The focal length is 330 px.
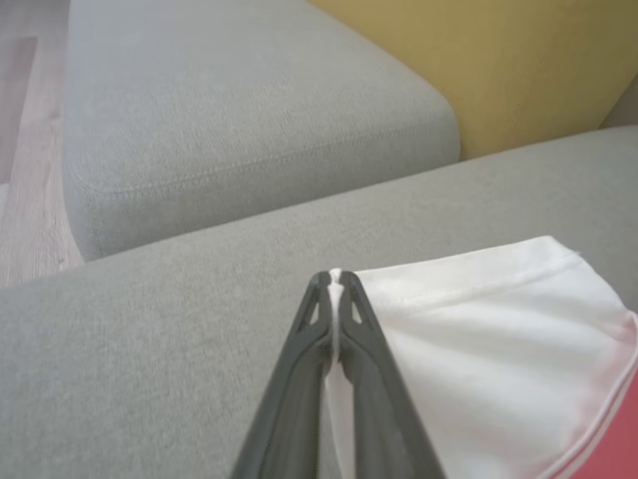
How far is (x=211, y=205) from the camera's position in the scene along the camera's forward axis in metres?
0.375

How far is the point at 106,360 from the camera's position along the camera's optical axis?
0.183m

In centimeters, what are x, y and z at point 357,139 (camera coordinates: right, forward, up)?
(5.1, 43.1, 13.1)

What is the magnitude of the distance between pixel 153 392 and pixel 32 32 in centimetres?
225.2

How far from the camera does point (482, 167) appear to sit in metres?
0.339

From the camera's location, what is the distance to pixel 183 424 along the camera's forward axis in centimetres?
15.8

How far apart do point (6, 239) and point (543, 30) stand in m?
1.083

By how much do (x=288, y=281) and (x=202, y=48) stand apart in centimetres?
46.3

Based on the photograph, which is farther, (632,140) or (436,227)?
(632,140)

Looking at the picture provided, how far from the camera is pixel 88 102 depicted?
17.11 inches

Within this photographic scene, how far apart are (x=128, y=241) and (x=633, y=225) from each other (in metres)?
0.492

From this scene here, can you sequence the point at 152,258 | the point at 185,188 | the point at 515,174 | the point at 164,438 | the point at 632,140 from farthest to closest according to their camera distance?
the point at 632,140, the point at 185,188, the point at 515,174, the point at 152,258, the point at 164,438

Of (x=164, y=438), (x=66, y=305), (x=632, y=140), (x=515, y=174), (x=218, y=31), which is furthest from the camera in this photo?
(x=218, y=31)

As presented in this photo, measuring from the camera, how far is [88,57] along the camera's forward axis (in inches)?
20.85

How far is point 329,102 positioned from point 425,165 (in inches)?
6.75

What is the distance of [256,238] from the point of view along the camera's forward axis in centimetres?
26.2

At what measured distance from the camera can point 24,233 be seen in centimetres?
74.6

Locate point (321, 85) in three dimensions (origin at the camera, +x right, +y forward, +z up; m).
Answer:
(0.005, 0.462, 0.215)

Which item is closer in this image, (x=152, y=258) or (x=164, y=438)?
(x=164, y=438)

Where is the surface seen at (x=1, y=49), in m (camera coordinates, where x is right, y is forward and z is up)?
(-1.430, 1.463, 0.858)

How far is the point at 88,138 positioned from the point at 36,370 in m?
0.301

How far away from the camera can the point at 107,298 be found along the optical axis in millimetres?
217
